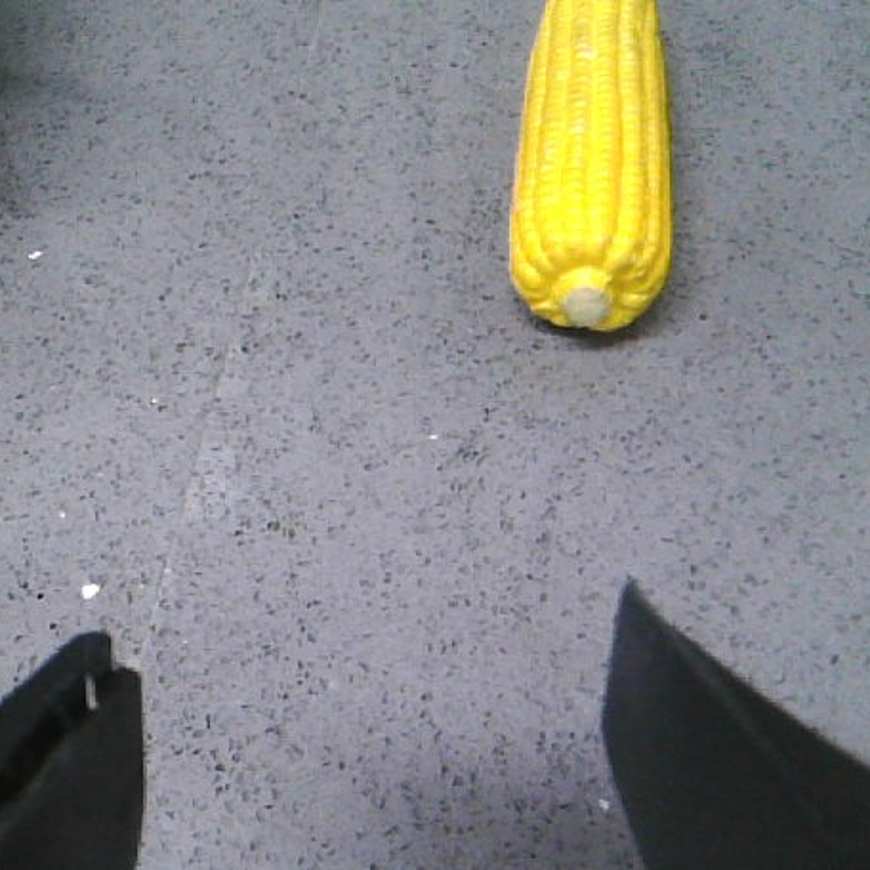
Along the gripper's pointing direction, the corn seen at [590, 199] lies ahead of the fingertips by 18.8 cm.
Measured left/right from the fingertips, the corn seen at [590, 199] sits 6.7 cm right.
